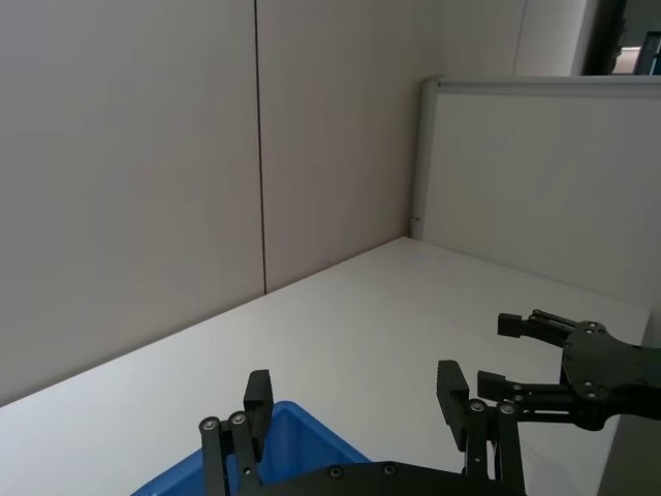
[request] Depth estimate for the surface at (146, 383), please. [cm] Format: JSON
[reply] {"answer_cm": 46.2}
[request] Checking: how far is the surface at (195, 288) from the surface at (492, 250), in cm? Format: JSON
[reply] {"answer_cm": 59.7}
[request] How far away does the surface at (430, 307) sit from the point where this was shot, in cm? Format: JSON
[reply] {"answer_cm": 67.3}
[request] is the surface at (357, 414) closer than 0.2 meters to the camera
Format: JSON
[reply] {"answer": false}
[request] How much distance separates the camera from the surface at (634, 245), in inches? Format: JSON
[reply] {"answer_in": 27.0}
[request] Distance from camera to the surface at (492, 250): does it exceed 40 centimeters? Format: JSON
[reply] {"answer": true}
